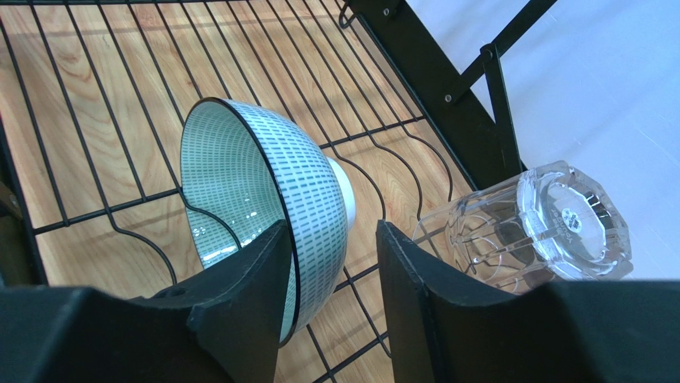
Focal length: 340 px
1. From this vantage point, how far off is the dish rack at (x=434, y=76) in centimetres? Leave out the unit.
28.4
2. How far away from the viewer does the pale teal bowl at (x=239, y=171) sit in centimetres? Leave out the unit.
18.3
3. Estimate how far from the lens the point at (x=497, y=85) is. Measure in centimetres. Leave out the unit.
23.4
4. From the camera's point of view, which is nearer: the point at (x=295, y=33) or the point at (x=652, y=31)?
point at (x=652, y=31)
5. How far is the point at (x=200, y=242) from where the picture was taken in centimetres? Leave out the unit.
19.4
6. How far from the camera would you say the point at (x=283, y=326) is in centimetres? Leave out the unit.
13.2
7. At what distance from the camera does the point at (x=358, y=90) appear in centimetres? Leave out the unit.
30.9
